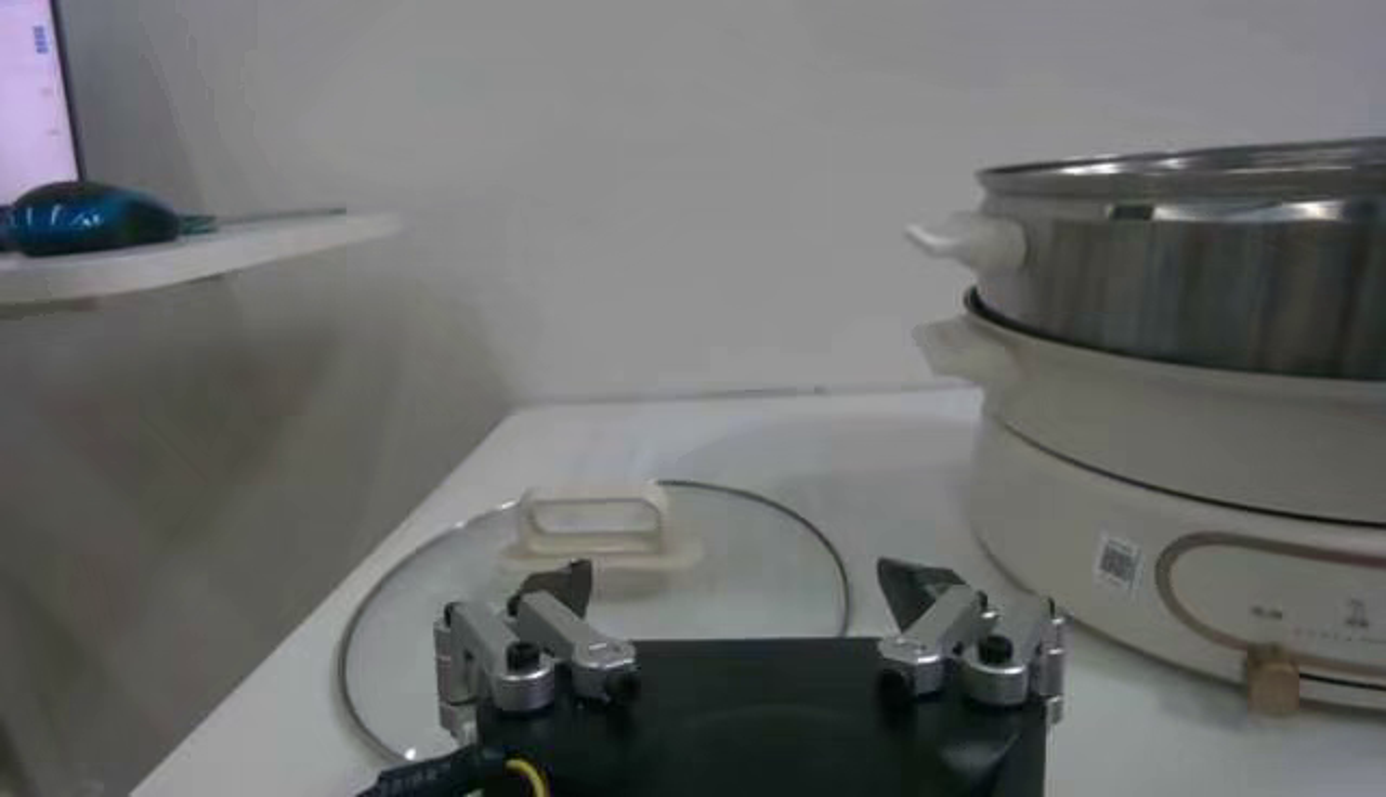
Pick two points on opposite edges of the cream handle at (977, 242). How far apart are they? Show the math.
True size ≈ 4.9 cm
Endpoints: (917, 242), (1025, 242)
Apparent size = 1025 - 917 = 108 px
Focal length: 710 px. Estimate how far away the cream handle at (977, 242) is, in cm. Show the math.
Depth = focal length * true size / apparent size = 710 * 4.9 / 108 = 32.2 cm
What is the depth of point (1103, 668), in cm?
32.8
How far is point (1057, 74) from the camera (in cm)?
62.0
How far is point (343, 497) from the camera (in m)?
0.826
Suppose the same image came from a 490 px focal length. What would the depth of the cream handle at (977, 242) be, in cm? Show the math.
Depth = focal length * true size / apparent size = 490 * 4.9 / 108 = 22.2 cm
